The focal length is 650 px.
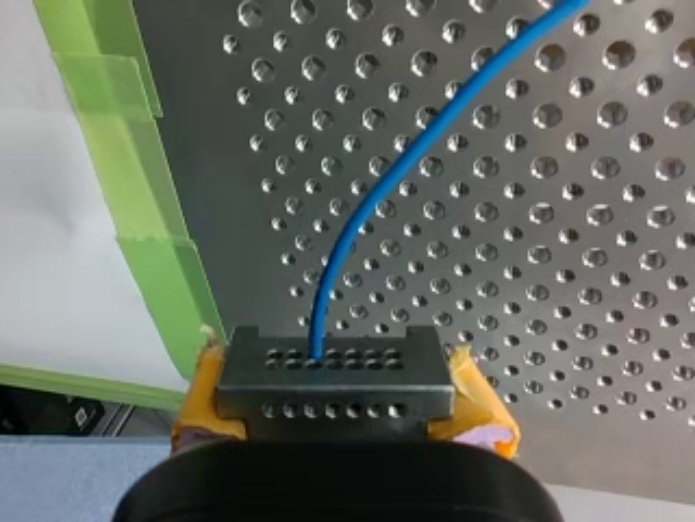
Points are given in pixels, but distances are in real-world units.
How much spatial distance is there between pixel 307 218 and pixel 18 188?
0.157m

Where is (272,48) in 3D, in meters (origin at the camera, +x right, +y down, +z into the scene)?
(-0.027, -0.076, 0.238)

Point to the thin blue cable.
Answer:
(370, 205)

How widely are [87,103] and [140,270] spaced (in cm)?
9.4

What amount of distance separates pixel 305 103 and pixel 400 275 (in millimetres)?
88

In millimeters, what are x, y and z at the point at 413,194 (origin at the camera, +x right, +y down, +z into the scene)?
(26, -26, 262)

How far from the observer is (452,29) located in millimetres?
217

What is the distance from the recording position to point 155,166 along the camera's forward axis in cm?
28.9

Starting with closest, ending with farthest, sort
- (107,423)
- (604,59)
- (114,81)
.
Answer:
(604,59) → (114,81) → (107,423)

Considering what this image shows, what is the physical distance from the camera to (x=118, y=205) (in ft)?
1.020

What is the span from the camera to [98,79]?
267 millimetres

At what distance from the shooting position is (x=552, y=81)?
219mm

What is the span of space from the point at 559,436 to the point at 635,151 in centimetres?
16.4

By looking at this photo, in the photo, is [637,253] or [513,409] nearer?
[637,253]

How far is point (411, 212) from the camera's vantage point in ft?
0.878

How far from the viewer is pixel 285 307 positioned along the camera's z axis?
0.326 metres

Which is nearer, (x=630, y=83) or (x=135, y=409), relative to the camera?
(x=630, y=83)

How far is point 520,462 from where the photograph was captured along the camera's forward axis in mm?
355
